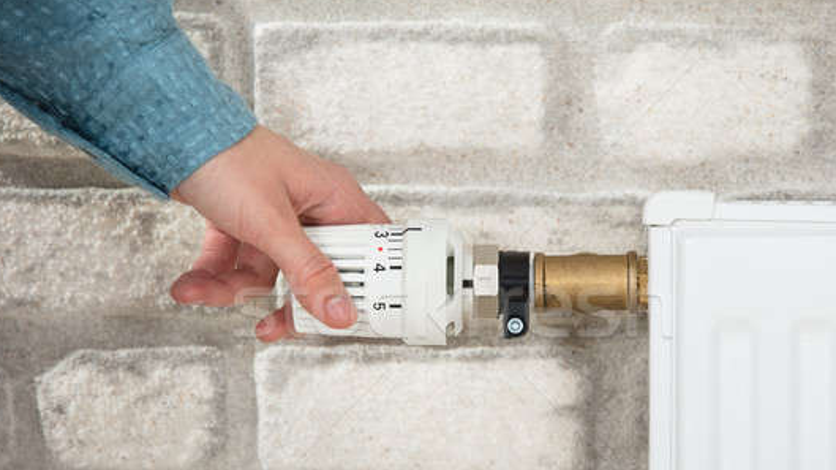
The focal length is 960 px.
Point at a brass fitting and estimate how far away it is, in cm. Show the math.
Pixel: (591, 282)
Edge pixels: (534, 282), (645, 282)
Size in the image = 645 - 534 = 111 px
Real size ≈ 4.9 cm
Depth = focal length × real size / size in the image = 960 × 4.9 / 111 = 42.4 cm
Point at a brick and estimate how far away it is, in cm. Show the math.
Pixel: (419, 413)
Edge pixels: (258, 410), (580, 420)
Size in the image = √((580 - 258)² + (420 - 410)²) = 322 px
Real size ≈ 16.7 cm
Depth = focal length × real size / size in the image = 960 × 16.7 / 322 = 49.8 cm
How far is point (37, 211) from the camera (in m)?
0.509
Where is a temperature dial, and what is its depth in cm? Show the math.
Pixel: (395, 280)
Edge pixels: (294, 301), (462, 285)
Size in the image = √((462 - 294)² + (301 - 285)²) = 169 px
Real size ≈ 7.1 cm
Depth = focal length × real size / size in the image = 960 × 7.1 / 169 = 40.3 cm
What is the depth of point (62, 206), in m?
0.507
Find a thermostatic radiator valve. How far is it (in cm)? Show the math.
Pixel: (462, 284)
Edge pixels: (294, 303), (645, 287)
Size in the image = √((645 - 294)² + (303 - 287)²) = 351 px
Real size ≈ 15.2 cm
Depth = focal length × real size / size in the image = 960 × 15.2 / 351 = 41.6 cm
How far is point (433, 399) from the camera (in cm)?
49.6
